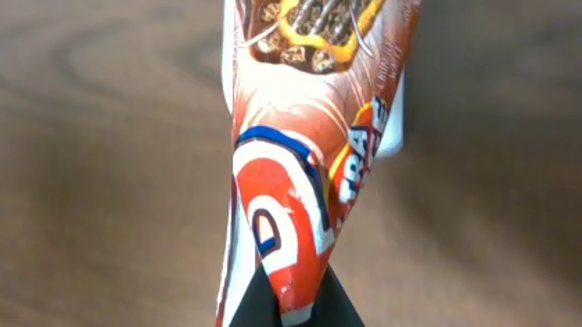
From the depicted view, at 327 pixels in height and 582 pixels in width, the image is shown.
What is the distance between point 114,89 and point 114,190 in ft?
0.249

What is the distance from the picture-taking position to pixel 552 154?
0.234m

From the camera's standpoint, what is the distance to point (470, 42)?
0.263 m

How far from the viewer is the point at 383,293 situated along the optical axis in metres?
0.233

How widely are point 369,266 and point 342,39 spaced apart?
0.174 metres

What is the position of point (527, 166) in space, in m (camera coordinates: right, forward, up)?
(0.123, 0.235, -0.002)

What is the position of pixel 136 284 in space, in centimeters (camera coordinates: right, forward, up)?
(-9.1, 26.6, -7.1)

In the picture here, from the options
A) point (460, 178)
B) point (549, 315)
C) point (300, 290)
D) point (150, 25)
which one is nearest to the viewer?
point (300, 290)

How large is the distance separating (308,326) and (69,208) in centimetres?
26.5

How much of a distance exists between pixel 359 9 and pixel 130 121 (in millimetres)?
249

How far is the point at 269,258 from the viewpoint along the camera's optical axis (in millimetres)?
77

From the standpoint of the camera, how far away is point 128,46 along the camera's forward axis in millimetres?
325

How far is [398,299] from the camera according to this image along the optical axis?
0.756ft

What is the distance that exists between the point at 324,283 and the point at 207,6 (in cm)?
28.2

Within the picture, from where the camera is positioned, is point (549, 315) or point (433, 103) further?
point (433, 103)

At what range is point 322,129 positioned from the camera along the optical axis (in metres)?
0.081

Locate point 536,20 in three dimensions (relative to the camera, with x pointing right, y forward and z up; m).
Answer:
(0.143, 0.258, 0.084)

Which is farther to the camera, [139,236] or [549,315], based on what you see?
[139,236]

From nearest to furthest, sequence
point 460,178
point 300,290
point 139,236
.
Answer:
point 300,290 < point 460,178 < point 139,236

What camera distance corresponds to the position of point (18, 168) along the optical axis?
1.032 ft

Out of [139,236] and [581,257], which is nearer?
[581,257]

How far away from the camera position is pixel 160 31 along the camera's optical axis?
32.2 cm

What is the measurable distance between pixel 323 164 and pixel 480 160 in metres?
0.188
